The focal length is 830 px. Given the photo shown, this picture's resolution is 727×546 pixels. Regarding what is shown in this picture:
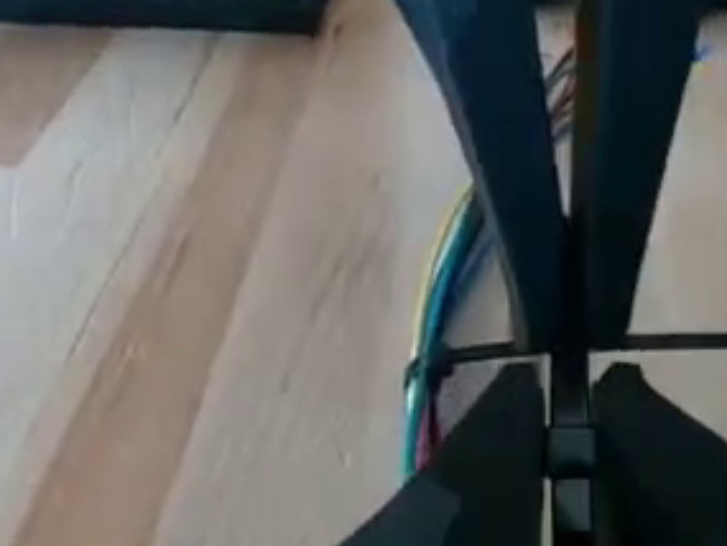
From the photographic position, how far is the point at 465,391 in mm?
216

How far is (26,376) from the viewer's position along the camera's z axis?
0.752ft

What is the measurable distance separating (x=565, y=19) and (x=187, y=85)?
0.17 meters

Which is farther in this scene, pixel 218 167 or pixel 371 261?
pixel 218 167

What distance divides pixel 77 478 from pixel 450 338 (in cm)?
9.8

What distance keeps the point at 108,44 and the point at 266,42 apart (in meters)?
0.06

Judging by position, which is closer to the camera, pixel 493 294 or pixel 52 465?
pixel 52 465

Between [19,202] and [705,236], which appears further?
[19,202]

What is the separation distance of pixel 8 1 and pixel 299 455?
0.841ft

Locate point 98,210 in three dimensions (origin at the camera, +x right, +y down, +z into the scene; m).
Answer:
(-0.083, -0.020, 0.277)

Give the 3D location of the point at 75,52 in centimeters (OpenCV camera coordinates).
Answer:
(-11.4, -8.9, 35.1)

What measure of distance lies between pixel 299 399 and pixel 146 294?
61mm

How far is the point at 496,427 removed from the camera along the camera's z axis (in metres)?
0.08

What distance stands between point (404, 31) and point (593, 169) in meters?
0.28

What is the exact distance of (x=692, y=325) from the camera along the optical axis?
22.7 centimetres

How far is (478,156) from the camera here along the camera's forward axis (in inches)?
3.77

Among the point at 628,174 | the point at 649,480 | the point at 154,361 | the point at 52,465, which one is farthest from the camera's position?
the point at 154,361

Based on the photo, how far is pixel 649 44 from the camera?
0.305 feet

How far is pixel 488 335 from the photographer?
0.23 meters

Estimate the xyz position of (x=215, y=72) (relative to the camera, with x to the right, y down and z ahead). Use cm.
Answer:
(-5.7, -7.9, 33.6)

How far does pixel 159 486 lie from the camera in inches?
7.97

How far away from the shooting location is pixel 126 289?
25.0 cm

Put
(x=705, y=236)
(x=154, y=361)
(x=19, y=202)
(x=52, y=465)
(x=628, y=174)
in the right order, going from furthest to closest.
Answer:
(x=19, y=202), (x=705, y=236), (x=154, y=361), (x=52, y=465), (x=628, y=174)
